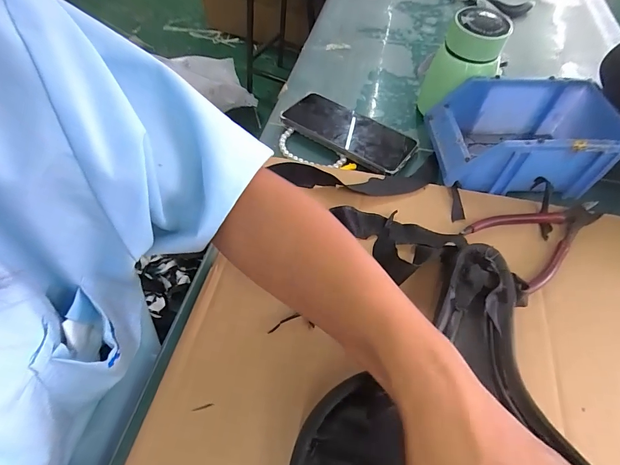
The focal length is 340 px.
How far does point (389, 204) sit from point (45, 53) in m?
0.29

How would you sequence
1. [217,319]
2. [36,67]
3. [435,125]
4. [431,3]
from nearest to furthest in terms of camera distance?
1. [36,67]
2. [217,319]
3. [435,125]
4. [431,3]

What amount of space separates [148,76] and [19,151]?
0.07m

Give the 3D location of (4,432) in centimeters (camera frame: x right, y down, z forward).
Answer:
(-14.6, 9.6, 16.2)

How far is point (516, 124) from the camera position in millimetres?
437

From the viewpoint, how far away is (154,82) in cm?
18.6

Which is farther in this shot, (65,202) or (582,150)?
(582,150)

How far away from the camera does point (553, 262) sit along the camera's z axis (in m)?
0.32

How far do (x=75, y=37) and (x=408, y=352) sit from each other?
21.2 cm

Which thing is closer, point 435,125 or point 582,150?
point 582,150

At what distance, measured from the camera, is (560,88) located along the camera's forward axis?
399 millimetres

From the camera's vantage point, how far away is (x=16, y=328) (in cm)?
17.1

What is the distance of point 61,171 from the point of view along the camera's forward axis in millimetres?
159

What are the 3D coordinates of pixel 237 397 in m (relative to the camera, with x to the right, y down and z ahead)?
(-0.055, 0.126, 0.261)

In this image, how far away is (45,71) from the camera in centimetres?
14.2

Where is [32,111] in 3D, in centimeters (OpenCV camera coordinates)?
(-11.7, -5.1, 14.3)

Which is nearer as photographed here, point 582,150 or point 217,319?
point 217,319

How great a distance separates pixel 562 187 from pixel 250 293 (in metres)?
0.36

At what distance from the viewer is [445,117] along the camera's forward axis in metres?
0.40

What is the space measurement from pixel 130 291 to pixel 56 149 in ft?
0.48

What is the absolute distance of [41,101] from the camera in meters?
0.14

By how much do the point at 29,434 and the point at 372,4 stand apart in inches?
30.15

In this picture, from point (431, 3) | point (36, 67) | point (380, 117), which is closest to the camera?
point (36, 67)
